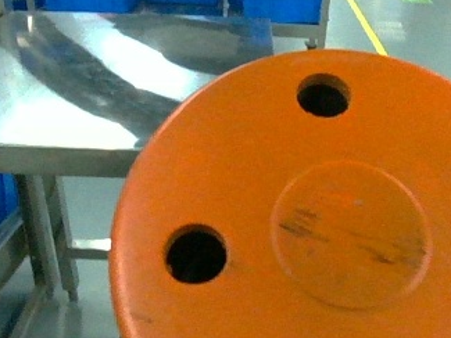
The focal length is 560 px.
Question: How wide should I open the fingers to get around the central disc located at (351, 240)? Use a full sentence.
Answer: Measured across, the central disc located at (351, 240) comes to 22 mm.

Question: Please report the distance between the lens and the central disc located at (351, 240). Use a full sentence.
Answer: Relative to the camera, the central disc located at (351, 240) sits at a depth of 78 mm.

